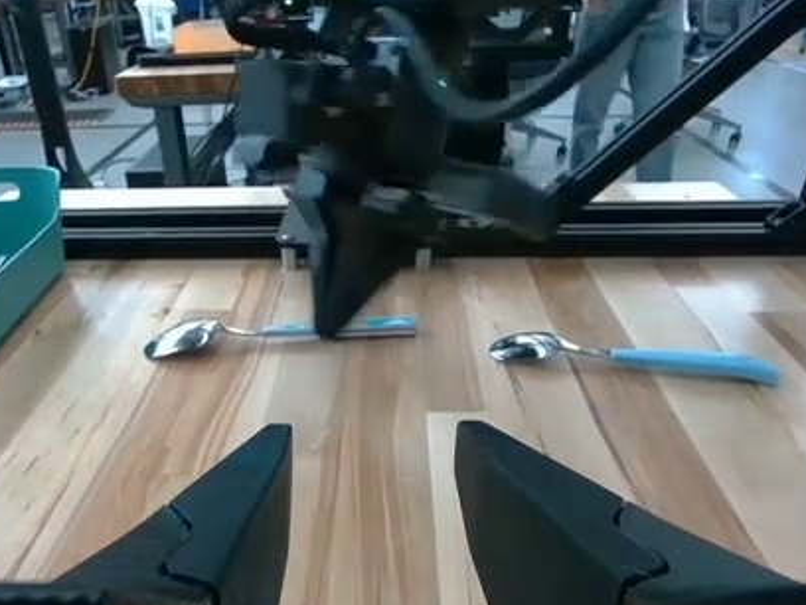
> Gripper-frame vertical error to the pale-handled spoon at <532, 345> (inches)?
You'd move 3.1 in down.
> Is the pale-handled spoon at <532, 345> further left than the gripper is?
no
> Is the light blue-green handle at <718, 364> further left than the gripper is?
no
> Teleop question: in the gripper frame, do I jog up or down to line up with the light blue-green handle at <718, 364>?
Go down.
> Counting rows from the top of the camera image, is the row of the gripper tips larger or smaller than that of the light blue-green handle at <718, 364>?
The row number is larger for the gripper tips.
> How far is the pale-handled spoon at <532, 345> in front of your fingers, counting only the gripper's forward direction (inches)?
10.6 in along the approach axis.
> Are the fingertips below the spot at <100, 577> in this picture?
No.
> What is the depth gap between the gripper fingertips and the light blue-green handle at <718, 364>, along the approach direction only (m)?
It's 0.238 m.
